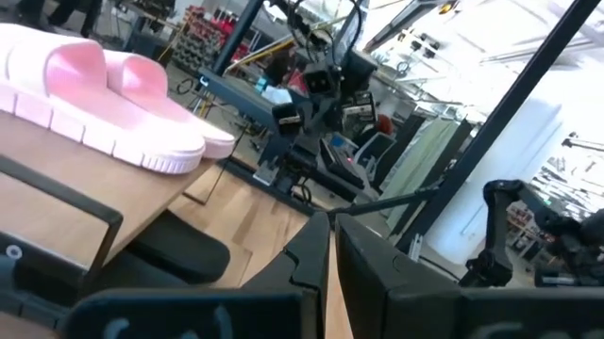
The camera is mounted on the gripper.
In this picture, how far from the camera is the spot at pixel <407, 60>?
approx. 3.894 m
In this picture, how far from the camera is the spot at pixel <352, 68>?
approx. 0.533 m
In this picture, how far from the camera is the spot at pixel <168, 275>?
approx. 0.347 m
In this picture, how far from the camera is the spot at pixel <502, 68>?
approx. 3.650 m
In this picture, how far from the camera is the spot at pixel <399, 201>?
approx. 0.834 m
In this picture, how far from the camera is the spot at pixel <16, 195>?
approx. 0.185 m
